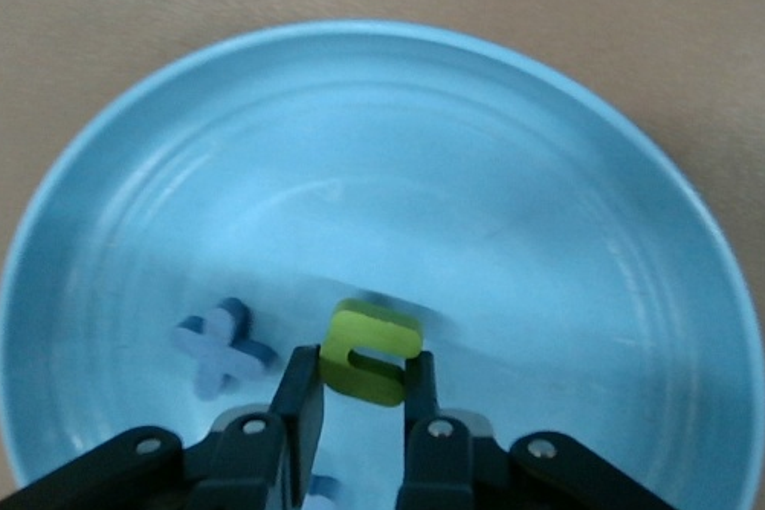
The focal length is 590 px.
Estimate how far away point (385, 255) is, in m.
0.17
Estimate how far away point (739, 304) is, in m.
0.14
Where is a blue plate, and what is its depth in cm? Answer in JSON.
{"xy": [296, 168], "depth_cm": 16.4}
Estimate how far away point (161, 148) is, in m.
0.16
